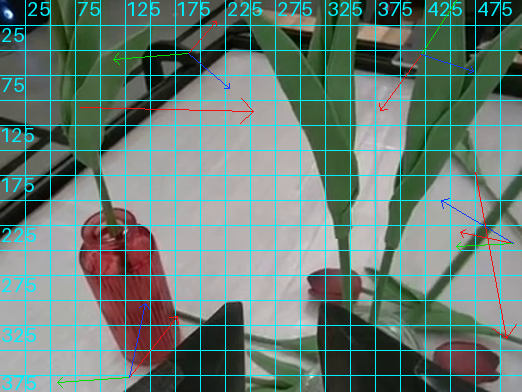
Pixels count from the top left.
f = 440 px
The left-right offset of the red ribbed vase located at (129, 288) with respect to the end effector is 84mm left.
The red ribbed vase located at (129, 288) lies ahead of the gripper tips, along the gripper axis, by 168mm.
